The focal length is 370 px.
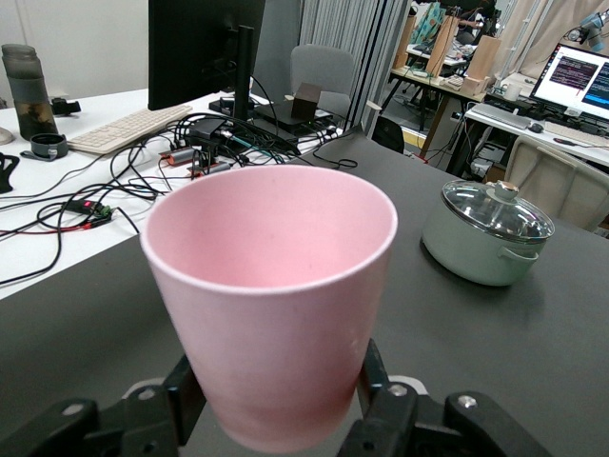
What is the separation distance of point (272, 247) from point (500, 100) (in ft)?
8.648

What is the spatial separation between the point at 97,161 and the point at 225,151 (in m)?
0.314

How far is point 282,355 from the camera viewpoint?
8.7cm

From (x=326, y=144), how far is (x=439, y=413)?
1189 millimetres

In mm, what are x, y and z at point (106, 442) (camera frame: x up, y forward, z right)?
(-59, 102, -56)

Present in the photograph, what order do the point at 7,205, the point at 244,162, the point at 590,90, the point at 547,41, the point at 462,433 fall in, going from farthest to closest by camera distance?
the point at 547,41
the point at 590,90
the point at 244,162
the point at 7,205
the point at 462,433

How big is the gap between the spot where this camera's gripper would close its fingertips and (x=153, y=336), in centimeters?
44.3

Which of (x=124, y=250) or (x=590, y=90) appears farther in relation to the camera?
(x=590, y=90)

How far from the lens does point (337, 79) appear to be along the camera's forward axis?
7.344 ft

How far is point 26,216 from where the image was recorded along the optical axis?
27.51 inches

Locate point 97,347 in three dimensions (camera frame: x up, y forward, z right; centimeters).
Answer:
(-16.0, 50.8, -29.2)

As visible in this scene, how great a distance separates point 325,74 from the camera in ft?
7.303

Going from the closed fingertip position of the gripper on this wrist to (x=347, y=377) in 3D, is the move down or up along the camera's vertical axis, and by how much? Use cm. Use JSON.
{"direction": "up", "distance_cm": 1.9}

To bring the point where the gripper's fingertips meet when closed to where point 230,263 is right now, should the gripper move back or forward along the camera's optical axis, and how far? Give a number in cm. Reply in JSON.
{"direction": "back", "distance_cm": 2.4}

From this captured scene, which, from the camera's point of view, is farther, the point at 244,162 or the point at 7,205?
the point at 244,162

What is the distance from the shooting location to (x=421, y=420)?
10.3cm

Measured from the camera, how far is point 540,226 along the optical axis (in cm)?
74.7

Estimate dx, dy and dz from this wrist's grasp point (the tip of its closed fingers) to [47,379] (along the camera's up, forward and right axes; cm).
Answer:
(-12.3, 29.8, -31.9)

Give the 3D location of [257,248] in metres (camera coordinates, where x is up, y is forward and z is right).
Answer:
(-0.006, 0.142, -0.019)

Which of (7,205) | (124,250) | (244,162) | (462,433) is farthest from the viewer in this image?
(244,162)

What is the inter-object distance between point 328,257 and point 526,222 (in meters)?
0.753

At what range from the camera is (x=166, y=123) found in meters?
1.111

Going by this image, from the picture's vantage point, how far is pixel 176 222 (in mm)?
117

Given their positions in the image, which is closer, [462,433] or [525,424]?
[462,433]

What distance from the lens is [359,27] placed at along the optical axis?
2.237 m

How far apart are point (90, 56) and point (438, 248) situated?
7.596 feet

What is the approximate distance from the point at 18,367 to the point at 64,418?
0.490 m
